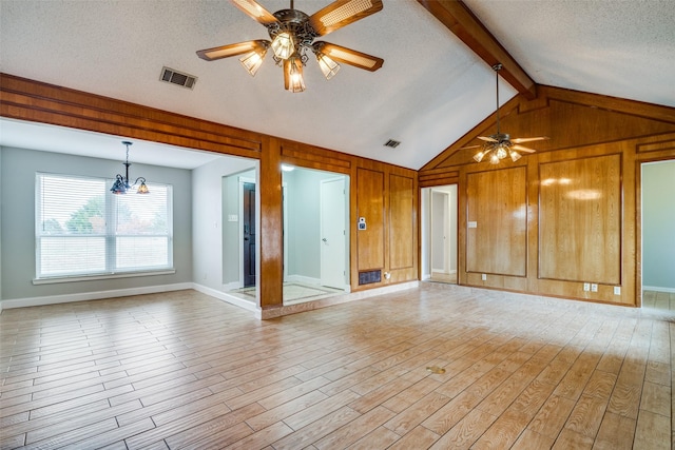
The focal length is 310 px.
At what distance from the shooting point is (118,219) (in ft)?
20.4

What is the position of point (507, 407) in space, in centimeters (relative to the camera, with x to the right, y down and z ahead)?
(127, 136, 230)

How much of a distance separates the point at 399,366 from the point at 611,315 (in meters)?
4.04

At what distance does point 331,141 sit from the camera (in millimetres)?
5293

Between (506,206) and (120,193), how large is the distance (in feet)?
23.6

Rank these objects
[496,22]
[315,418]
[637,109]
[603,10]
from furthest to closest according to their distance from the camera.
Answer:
[637,109]
[496,22]
[603,10]
[315,418]

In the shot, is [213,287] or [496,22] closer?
[496,22]

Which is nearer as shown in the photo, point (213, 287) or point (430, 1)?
point (430, 1)

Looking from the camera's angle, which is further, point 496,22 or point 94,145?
point 94,145

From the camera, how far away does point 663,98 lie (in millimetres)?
4184

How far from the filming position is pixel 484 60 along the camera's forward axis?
4145mm

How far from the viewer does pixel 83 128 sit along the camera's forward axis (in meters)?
3.21

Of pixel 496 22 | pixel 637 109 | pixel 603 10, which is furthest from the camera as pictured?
pixel 637 109

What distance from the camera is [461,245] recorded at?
21.6 ft

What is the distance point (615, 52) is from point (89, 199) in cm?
834

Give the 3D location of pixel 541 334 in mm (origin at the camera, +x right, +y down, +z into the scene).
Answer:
(2584, 1389, 3926)

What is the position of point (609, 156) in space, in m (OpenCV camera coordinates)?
(4.34, -1.10, 4.95)

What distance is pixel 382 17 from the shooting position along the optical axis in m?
3.24

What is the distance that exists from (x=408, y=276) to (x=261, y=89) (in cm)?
501

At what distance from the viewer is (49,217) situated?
217 inches

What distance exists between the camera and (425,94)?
4.82 m

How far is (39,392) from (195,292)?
417 centimetres

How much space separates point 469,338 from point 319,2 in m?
3.99
